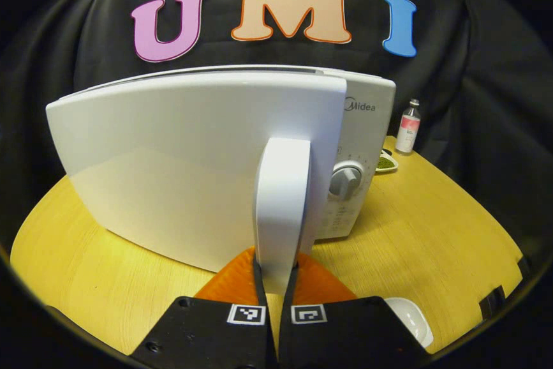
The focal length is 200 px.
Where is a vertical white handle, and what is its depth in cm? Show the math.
Position in the image: (280, 192)
Edges: (254, 212), (302, 218)
Size in the image = sqrt((302 - 254)**2 + (218 - 212)**2) = 48 px
Actual size ~ 2.1 cm
Distance = focal length * actual size / size in the image = 200 * 2.1 / 48 = 8.8 cm
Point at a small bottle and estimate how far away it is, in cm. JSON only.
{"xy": [411, 117], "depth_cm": 46.7}
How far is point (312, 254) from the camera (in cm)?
25.4
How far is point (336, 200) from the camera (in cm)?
22.0
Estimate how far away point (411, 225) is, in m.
0.286
